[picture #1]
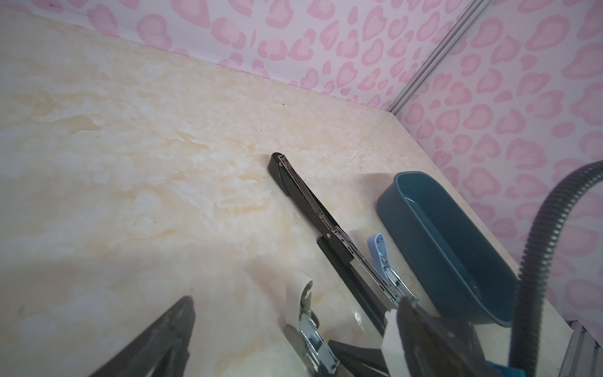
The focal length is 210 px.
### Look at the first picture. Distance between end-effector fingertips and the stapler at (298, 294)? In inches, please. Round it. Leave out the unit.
4

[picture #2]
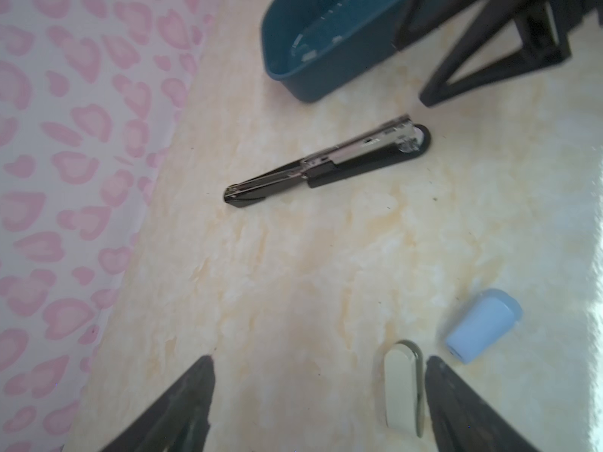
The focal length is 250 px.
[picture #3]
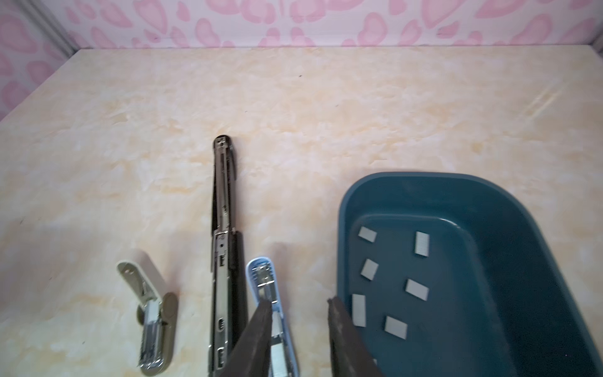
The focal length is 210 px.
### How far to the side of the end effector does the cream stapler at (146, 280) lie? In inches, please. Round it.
6 left

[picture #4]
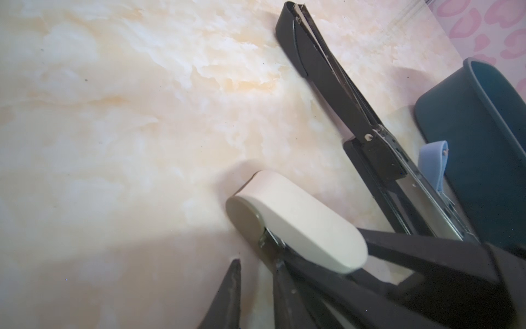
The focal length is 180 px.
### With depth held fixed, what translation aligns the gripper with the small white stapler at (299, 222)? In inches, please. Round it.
1 right; 1 up

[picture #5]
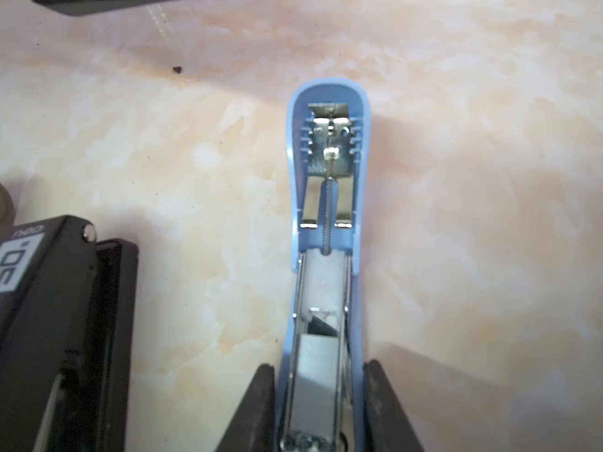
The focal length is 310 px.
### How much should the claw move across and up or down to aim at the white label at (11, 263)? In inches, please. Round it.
4 left; 1 up

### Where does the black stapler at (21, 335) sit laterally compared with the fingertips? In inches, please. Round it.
3 left

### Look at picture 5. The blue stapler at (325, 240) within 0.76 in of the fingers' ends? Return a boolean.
false

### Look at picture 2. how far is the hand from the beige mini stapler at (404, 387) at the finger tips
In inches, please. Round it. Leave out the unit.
5

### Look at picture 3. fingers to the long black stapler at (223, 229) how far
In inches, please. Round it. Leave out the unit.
7

